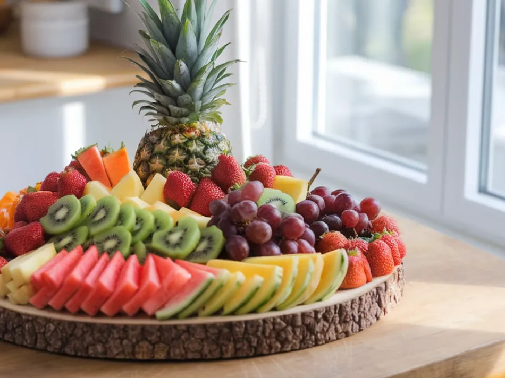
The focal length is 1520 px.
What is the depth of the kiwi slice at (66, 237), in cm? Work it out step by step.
Edges: (54, 247), (88, 232)
True size ≈ 3.7 cm
Apparent size = sqrt((88 - 54)^2 + (247 - 232)^2) = 37 px
Depth = focal length * true size / apparent size = 1520 * 3.7 / 37 = 152.0 cm
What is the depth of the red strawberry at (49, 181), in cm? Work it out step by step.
Edges: (39, 189), (58, 189)
True size ≈ 2.1 cm
Apparent size = 58 - 39 = 19 px
Depth = focal length * true size / apparent size = 1520 * 2.1 / 19 = 168.0 cm
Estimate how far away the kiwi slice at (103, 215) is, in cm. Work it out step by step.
Edges: (113, 196), (91, 235)
True size ≈ 4.5 cm
Apparent size = sqrt((113 - 91)^2 + (235 - 196)^2) = 45 px
Depth = focal length * true size / apparent size = 1520 * 4.5 / 45 = 152.0 cm
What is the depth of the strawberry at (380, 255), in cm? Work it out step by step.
Edges: (374, 239), (385, 275)
True size ≈ 3.7 cm
Apparent size = sqrt((385 - 374)^2 + (275 - 239)^2) = 38 px
Depth = focal length * true size / apparent size = 1520 * 3.7 / 38 = 148.0 cm
